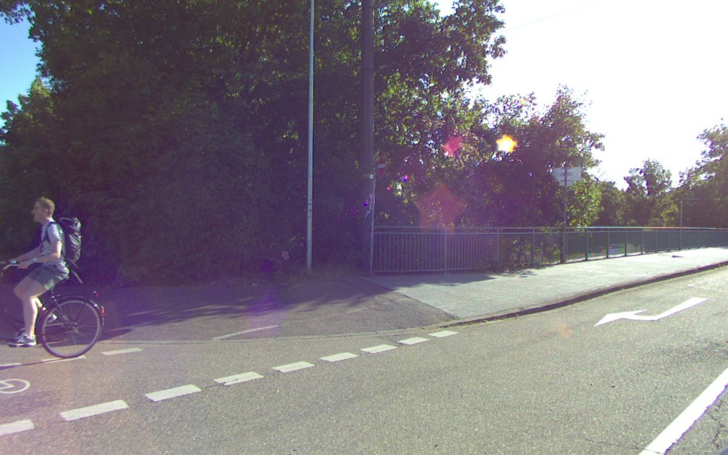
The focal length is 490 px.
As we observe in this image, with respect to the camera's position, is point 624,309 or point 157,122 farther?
point 157,122

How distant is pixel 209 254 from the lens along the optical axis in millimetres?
11728

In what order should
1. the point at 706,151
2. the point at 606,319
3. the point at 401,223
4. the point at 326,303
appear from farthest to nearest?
1. the point at 706,151
2. the point at 401,223
3. the point at 326,303
4. the point at 606,319

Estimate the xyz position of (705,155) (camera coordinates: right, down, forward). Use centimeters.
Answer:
(4239, -869, 6571)

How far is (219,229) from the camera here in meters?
11.7

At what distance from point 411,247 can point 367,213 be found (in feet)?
5.16

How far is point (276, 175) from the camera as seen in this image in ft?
44.8

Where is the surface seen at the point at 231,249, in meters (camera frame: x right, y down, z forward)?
(-3.29, 0.53, 11.89)

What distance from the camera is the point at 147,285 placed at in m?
11.6

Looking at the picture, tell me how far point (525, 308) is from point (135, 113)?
10308mm

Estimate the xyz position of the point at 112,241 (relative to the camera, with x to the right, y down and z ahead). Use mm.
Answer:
(-6158, 333, 11561)

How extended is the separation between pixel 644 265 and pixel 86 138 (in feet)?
58.5

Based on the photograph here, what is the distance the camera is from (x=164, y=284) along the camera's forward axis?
1169 centimetres

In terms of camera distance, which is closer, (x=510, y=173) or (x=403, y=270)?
(x=403, y=270)

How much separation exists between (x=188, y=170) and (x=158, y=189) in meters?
0.90

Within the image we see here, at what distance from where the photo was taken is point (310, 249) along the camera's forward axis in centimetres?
1296

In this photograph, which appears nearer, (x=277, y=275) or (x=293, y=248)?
(x=277, y=275)

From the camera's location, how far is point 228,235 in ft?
38.5

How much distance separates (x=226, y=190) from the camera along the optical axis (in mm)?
11627

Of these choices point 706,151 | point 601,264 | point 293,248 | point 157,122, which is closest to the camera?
point 157,122

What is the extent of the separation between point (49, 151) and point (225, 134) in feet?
13.8

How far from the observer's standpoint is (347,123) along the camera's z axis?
1474 cm

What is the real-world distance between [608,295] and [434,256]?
453cm
